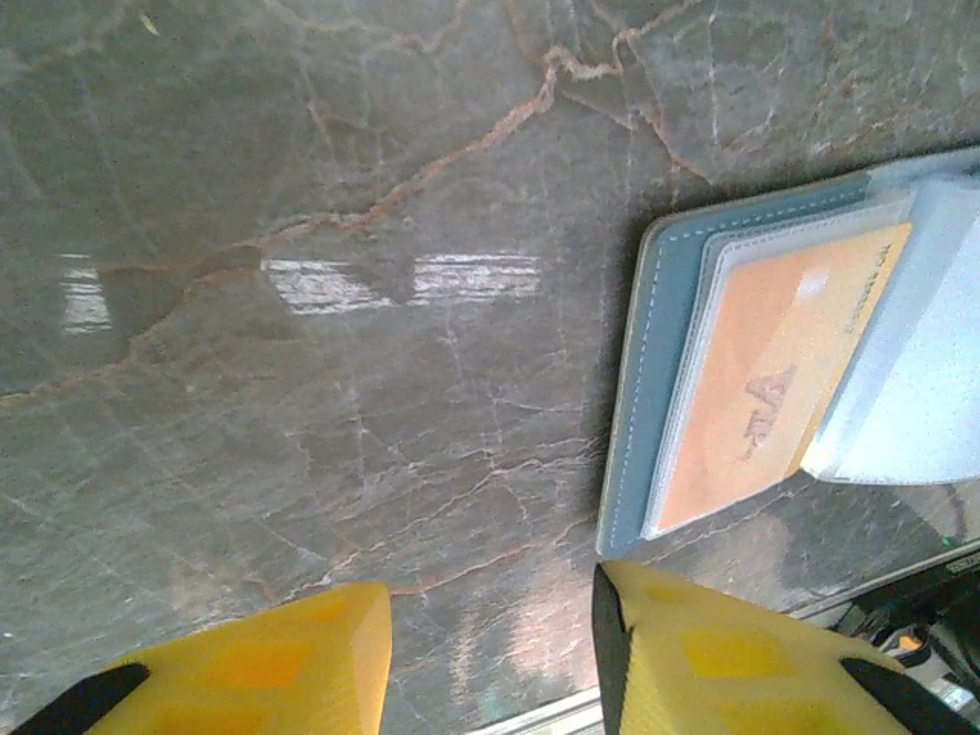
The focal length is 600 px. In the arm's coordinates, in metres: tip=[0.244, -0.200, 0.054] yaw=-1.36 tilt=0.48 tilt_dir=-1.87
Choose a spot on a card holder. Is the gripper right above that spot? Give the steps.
Card holder: pixel (631, 414)
Spot straight below the gripper: (401, 417)
Offset right in the image ≈ 0.052 m
Offset up in the image ≈ -0.012 m
Image right, in the arm's axes = (cos(yaw), sin(yaw)) = (cos(-1.36), sin(-1.36)) = (0.209, -0.978)
Image up, in the arm's axes = (-sin(yaw), cos(yaw)) = (0.978, 0.209)
Move = offset right × image right + offset up × image up = 0.052 × (0.209, -0.978) + (-0.012) × (0.978, 0.209) = (-0.001, -0.053) m
Goal = tip + move = (0.244, -0.200) + (-0.001, -0.053) = (0.243, -0.253) m
Distance to move = √((-0.001)² + (-0.053)²) = 0.053 m
Lined up (within 0.02 m)? 0.053 ≥ 0.02, so no
